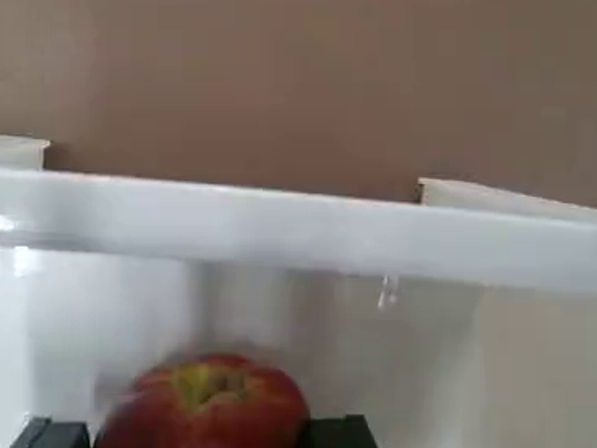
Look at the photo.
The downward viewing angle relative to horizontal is 76 deg.
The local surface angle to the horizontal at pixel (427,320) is 1 deg.
